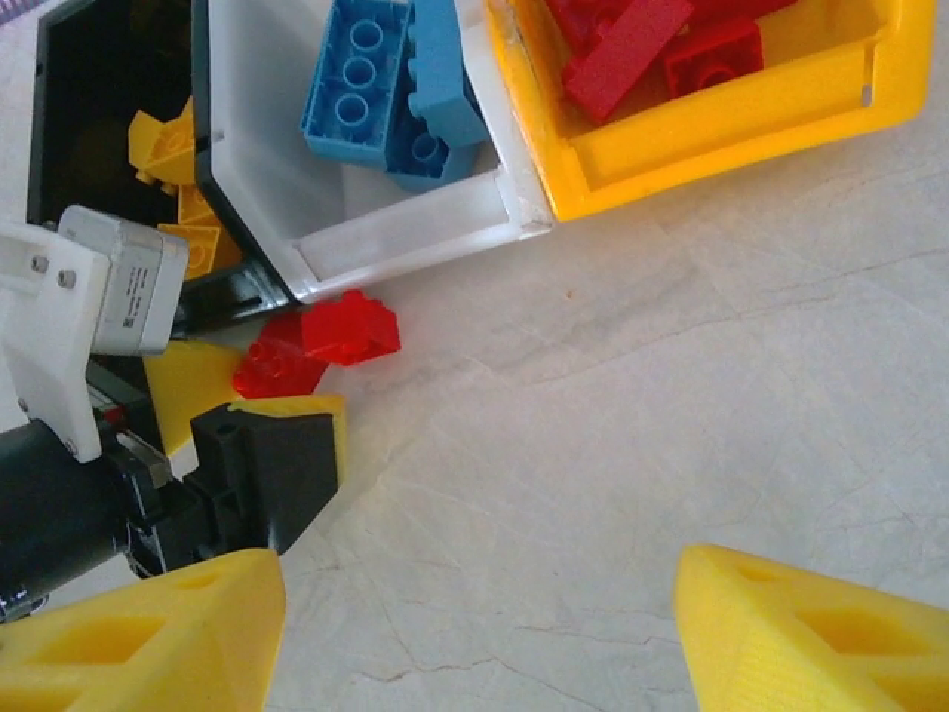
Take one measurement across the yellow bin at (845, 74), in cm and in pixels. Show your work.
Actual size ≈ 12.6 cm
Edge pixels: (516, 109), (918, 109)
Size in the image = 918 − 516 = 402 px
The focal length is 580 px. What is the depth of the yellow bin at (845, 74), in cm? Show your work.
Distance = focal length × actual size / size in the image = 580 × 12.6 / 402 = 18.2 cm
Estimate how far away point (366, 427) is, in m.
0.27
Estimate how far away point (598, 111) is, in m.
0.21
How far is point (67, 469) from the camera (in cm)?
18.4
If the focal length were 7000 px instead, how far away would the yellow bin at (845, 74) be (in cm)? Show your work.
Distance = focal length × actual size / size in the image = 7000 × 12.6 / 402 = 219.4 cm
